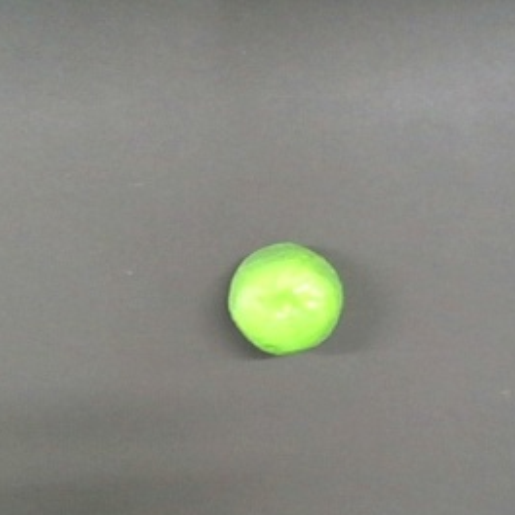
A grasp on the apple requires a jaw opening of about 7.3 centimetres.
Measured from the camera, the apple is 47.6 centimetres away.
